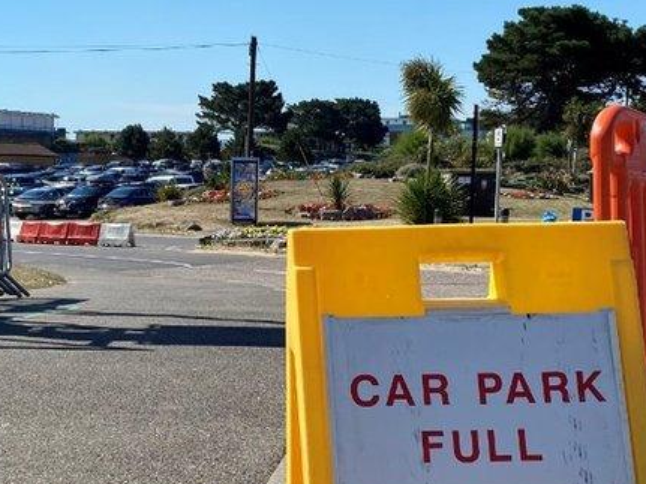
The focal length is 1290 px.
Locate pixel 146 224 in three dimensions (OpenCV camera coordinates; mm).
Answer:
(-5937, -601, 43107)

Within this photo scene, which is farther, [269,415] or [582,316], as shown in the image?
[269,415]

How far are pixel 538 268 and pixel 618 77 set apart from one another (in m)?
76.9

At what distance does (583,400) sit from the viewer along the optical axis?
11.9ft

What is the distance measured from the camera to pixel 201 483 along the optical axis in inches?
195

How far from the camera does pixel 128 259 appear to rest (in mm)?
26001

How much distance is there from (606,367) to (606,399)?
0.09 metres

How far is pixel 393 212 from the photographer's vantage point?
132 feet

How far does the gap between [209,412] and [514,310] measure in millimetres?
2960

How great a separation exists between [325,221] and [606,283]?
36207mm

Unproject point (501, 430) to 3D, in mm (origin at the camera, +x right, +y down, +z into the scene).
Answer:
(475, 507, 3556)

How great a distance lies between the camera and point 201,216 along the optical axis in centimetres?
4414

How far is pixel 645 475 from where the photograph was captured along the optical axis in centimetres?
360

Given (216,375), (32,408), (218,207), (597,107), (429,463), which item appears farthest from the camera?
(597,107)

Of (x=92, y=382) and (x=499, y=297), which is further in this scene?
(x=92, y=382)

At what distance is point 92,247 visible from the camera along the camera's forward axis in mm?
32656

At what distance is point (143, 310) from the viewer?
11964mm

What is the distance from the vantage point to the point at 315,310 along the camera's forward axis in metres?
3.53

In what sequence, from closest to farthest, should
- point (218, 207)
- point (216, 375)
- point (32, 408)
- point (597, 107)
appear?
point (32, 408)
point (216, 375)
point (218, 207)
point (597, 107)

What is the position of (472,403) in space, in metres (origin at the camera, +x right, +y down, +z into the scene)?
(0.40, 0.44, 3.56)

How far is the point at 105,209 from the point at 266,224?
12709mm

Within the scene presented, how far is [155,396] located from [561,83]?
7337 centimetres

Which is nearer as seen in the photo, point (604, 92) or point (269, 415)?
point (269, 415)
